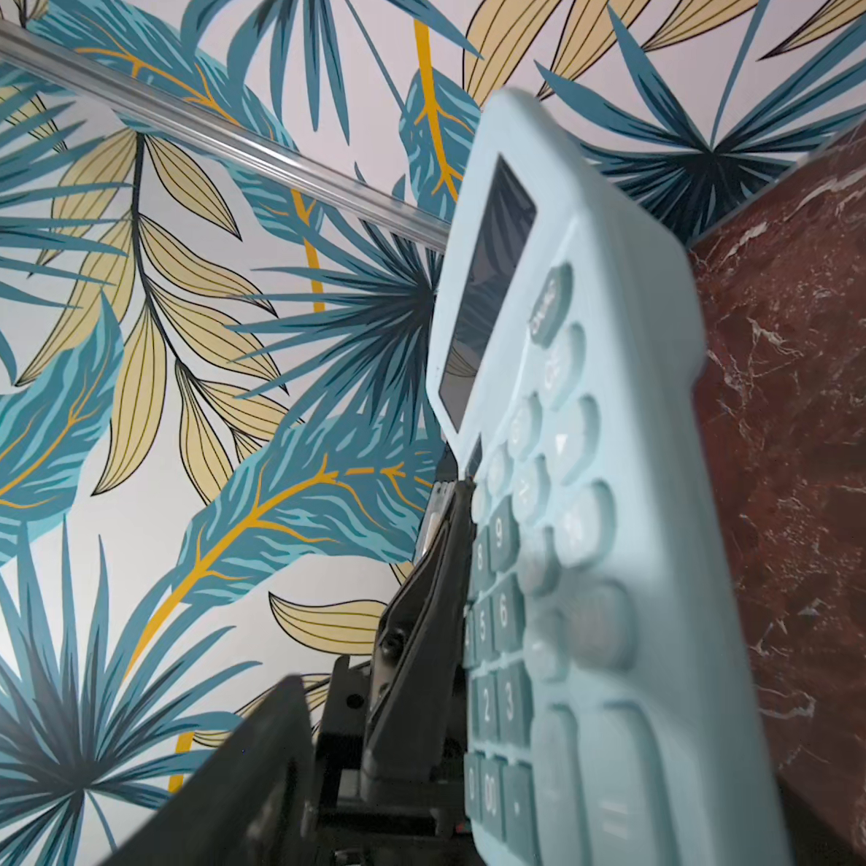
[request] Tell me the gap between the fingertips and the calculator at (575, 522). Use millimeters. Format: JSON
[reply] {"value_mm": 47}
